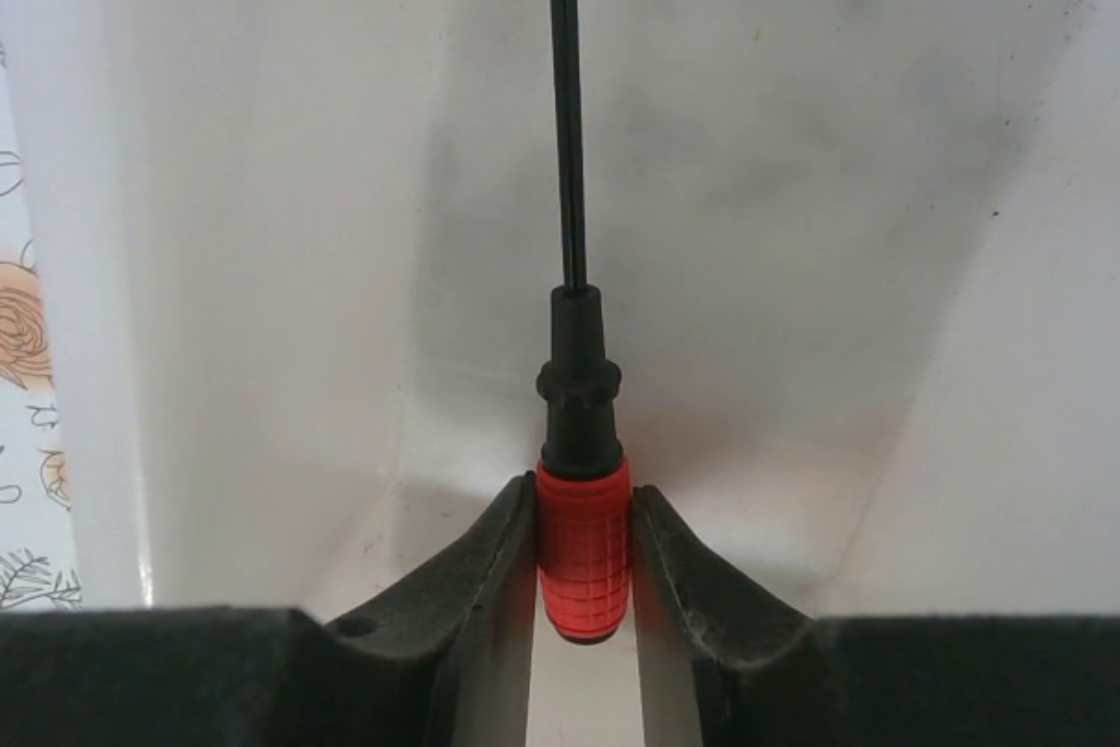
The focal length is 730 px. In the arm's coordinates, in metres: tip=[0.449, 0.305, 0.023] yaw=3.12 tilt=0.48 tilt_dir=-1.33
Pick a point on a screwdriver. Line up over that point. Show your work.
Screwdriver: pixel (582, 556)
Spot straight below the gripper: (585, 497)
Gap right in the image ≈ 0.001 m
Gap up in the image ≈ -0.005 m
Image right, in the arm's axes = (cos(yaw), sin(yaw)) = (cos(3.12), sin(3.12)) = (-1.000, 0.022)
Image up, in the arm's axes = (-sin(yaw), cos(yaw)) = (-0.022, -1.000)
Move = gap right × image right + gap up × image up = 0.001 × (-1.000, 0.022) + (-0.005) × (-0.022, -1.000) = (-0.001, 0.005) m
Goal = tip + move = (0.449, 0.305) + (-0.001, 0.005) = (0.448, 0.310) m
Distance to move = √((-0.001)² + 0.005²) = 0.005 m
Lined up already (within 0.02 m)? 0.005 < 0.02, so yes
